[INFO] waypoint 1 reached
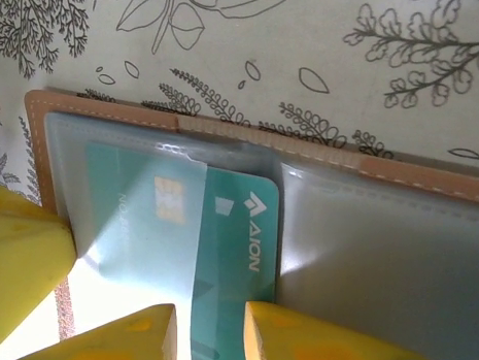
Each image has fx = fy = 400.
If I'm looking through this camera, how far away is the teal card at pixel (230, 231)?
96 mm
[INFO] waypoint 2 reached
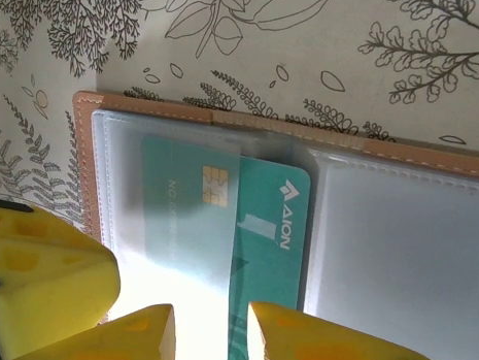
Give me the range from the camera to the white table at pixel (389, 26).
89 mm
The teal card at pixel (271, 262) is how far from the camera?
118 mm
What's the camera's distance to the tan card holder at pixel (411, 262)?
103 mm
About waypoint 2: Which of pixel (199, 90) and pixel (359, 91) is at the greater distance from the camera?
pixel (199, 90)
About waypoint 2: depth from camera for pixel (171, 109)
126 mm
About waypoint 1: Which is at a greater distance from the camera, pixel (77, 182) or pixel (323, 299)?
pixel (77, 182)
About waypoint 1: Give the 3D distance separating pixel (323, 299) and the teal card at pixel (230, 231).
26 mm
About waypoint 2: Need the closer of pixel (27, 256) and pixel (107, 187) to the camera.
pixel (27, 256)
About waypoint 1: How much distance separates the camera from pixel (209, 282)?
104 mm
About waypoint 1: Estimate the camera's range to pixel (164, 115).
99 mm
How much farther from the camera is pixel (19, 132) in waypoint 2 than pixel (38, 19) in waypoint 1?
62 mm
